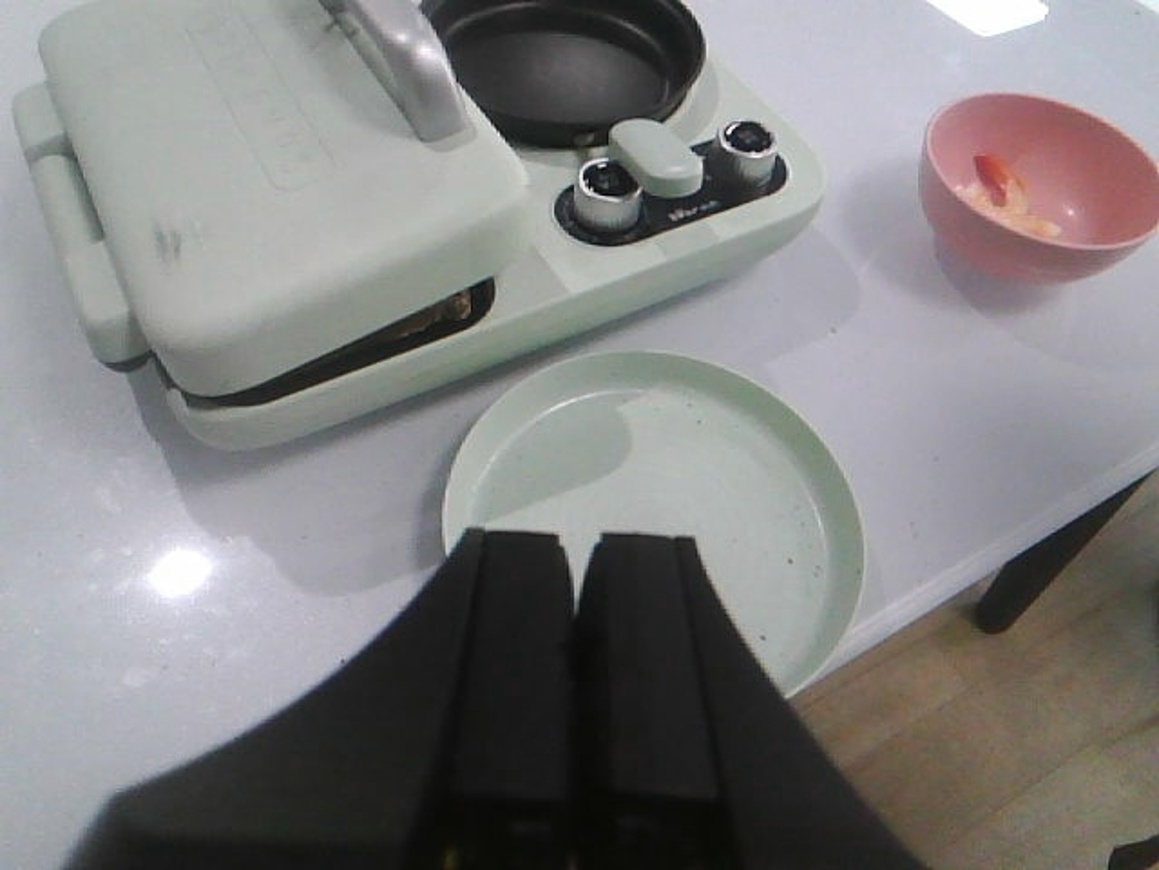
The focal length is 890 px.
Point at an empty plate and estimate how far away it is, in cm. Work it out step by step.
Location: (815, 470)
Edges: (481, 416), (862, 575)
Size in the image = √((862 - 481)² + (575 - 416)²) = 413 px
Physical size ≈ 18.4 cm
Distance from the camera = focal length · physical size / size in the image = 890 · 18.4 / 413 = 39.7 cm
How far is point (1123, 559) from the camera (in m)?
1.296
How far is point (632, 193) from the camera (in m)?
0.430
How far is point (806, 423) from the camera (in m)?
0.427
